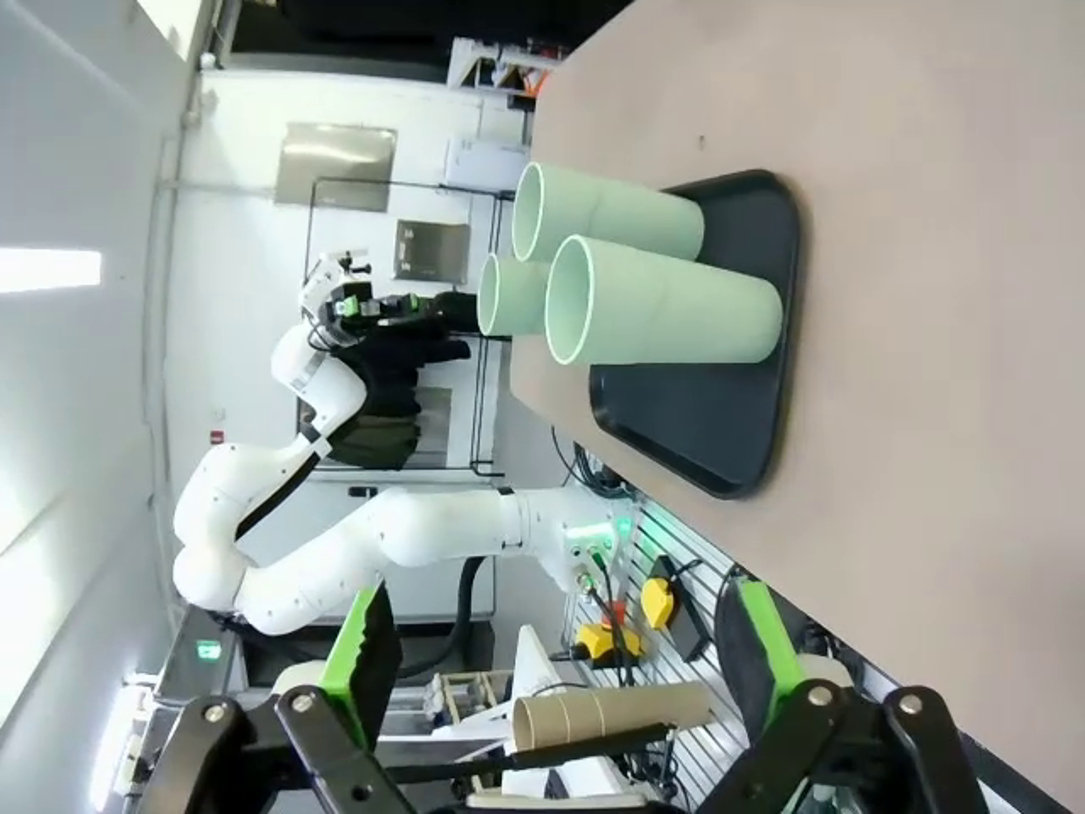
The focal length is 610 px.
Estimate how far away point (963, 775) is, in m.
0.07
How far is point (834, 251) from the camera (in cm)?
37.5
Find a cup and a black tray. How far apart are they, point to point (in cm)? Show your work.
Cup: pixel (563, 202), depth: about 46.8 cm
Black tray: pixel (702, 419), depth: about 53.0 cm
Difference in the image plane: about 21.3 cm
Depth difference = 53.0 - 46.8 = 6.2 cm
Straight-line distance = sqrt(difference in the image plane^2 + depth difference^2) = sqrt(21.3^2 + 6.2^2) = 22.2 cm
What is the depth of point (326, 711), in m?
0.10
